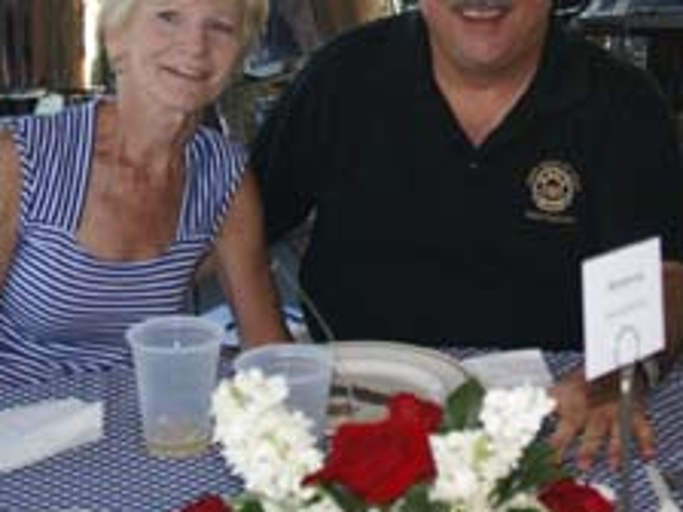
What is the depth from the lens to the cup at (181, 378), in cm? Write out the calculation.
Edges: (175, 315), (175, 458)
Physical size across the view ≈ 13.2 cm
Size in pixels = 458 - 315 = 143 px
Focal length ≈ 1780 px
Distance from the camera = focal length * physical size / size in pixels = 1780 * 13.2 / 143 = 164.3 cm
